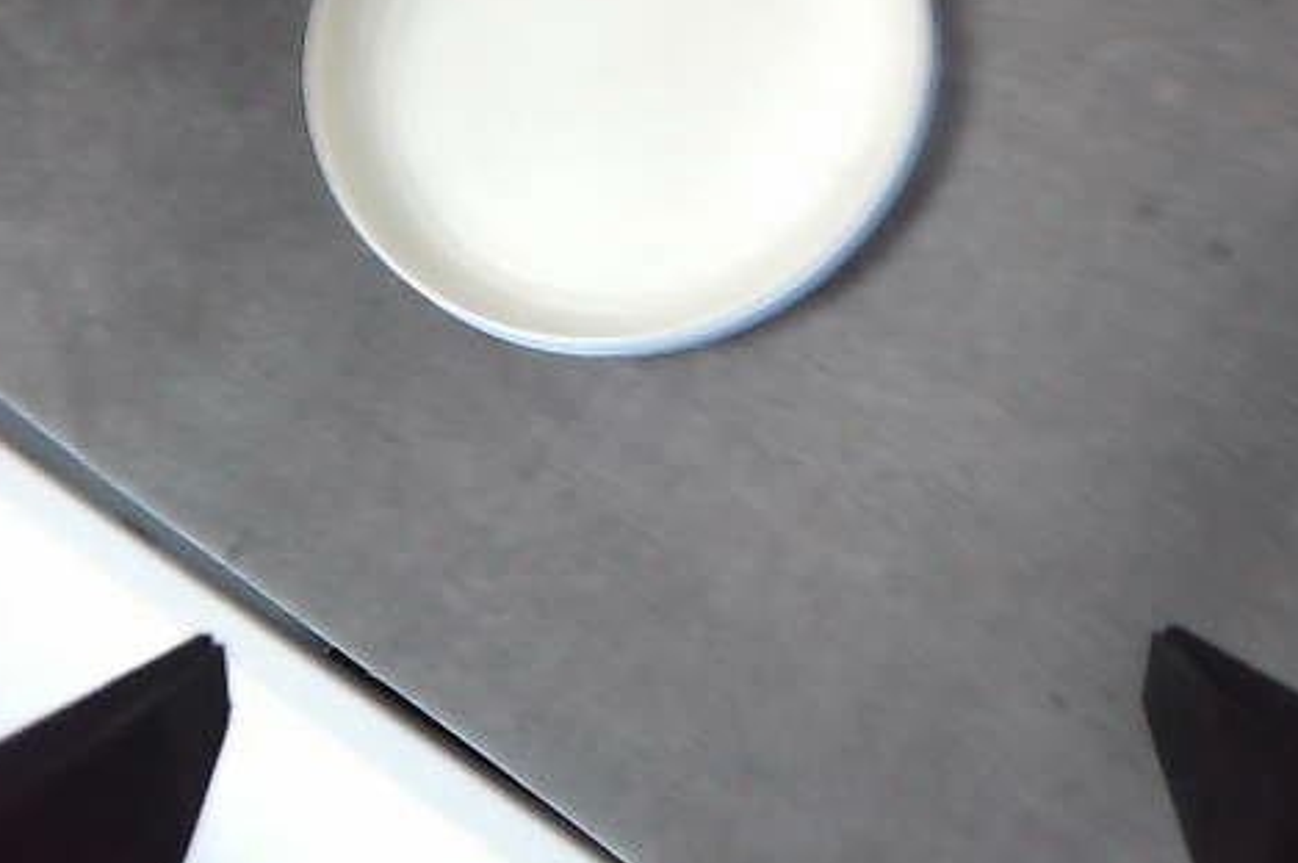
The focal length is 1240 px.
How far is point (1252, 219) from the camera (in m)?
0.39
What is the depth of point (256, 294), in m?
0.44
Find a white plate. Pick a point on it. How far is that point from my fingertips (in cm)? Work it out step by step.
Where the fingertips would meet: pixel (696, 672), depth ≈ 12.3 cm
White plate: pixel (618, 70), depth ≈ 42.6 cm
Ahead = object depth - fingertip depth = 42.6 - 12.3 = 30.3 cm
Right of the fingertips ≈ -2.4 cm
Down from the fingertips ≈ -13.3 cm
Straight-line distance = √(ahead² + right² + down²) = √(30.3² + (-2.4)² + (-13.3)²) = 33.2 cm
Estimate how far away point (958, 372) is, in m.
0.39
